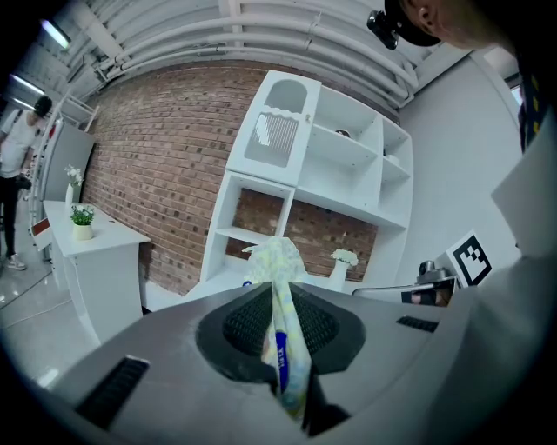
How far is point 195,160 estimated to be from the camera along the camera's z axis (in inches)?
31.14

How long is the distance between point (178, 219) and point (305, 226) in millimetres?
883

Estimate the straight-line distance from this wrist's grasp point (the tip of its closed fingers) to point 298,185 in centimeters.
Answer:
47.1

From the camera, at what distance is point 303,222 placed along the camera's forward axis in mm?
859

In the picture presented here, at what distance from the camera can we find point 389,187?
0.743 meters

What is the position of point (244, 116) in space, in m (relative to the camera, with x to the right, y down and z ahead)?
(-0.250, -0.775, 0.810)

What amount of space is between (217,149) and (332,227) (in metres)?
0.974

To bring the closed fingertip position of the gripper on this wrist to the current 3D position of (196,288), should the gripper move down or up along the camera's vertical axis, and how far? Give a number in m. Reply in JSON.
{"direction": "down", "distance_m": 0.233}

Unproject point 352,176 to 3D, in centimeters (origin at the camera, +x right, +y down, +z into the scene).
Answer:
(49.9, -28.9, 78.9)

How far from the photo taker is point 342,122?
2.433ft

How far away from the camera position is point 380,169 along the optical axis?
0.561 metres

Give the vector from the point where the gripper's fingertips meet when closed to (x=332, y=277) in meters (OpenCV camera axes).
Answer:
(0.294, 0.271, 0.555)

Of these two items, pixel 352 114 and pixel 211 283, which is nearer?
pixel 211 283

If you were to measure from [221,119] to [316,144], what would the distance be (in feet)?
2.394

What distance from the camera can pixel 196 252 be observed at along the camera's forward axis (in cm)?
80.5

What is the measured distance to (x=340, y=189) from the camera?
2.608 ft

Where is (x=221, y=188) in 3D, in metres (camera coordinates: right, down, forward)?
(-0.231, -0.131, 0.508)

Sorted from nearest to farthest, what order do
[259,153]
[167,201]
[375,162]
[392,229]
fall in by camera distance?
[259,153] → [375,162] → [392,229] → [167,201]

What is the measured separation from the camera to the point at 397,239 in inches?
24.87

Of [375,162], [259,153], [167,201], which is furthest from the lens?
[167,201]

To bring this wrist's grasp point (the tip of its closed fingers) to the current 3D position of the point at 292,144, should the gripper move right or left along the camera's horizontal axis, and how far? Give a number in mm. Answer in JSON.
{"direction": "right", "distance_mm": 57}

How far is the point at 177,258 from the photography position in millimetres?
793

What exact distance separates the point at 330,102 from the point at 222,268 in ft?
3.919

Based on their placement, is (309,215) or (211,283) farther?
(309,215)

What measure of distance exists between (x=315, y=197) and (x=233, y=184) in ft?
1.276

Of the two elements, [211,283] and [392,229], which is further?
[392,229]

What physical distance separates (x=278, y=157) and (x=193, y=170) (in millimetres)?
656
